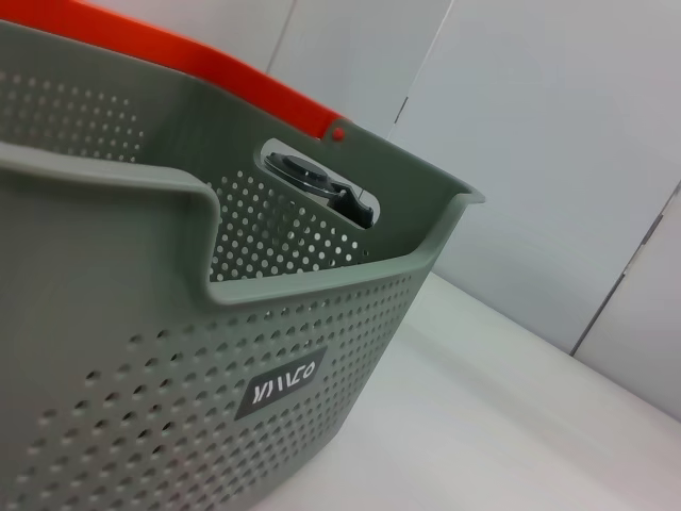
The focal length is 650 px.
distance camera to the surface at (198, 285)	18.5 cm
line length the surface at (419, 385) to the surface at (526, 233)	40.4 cm
spatial distance the surface at (46, 158) to the surface at (100, 114)	33.7 cm
the surface at (526, 233) distance to camera	91.1 cm
the surface at (435, 73) vs the surface at (100, 114) nearer	The surface at (100, 114)
the surface at (419, 385) or the surface at (46, 158) farther away	The surface at (419, 385)
estimated depth of the surface at (286, 265)	48.6 cm
